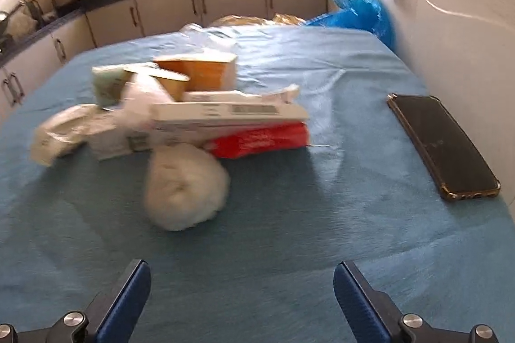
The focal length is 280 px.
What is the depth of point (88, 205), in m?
0.21
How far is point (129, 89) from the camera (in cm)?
18.5
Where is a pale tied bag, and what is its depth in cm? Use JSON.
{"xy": [186, 188], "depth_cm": 16.3}
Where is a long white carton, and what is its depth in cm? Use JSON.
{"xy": [229, 114], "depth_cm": 17.8}
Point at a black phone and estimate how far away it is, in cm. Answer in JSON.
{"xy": [442, 145], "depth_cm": 22.1}
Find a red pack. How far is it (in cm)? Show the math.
Position in the image: (262, 143)
Opposite edges: (209, 149), (309, 133)
Size in pixels = √((309 - 209)² + (149 - 133)²) = 101 px
True size ≈ 7.5 cm
Depth = focal length · true size / size in pixels = 280 · 7.5 / 101 = 20.8 cm
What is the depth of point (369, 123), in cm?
26.3
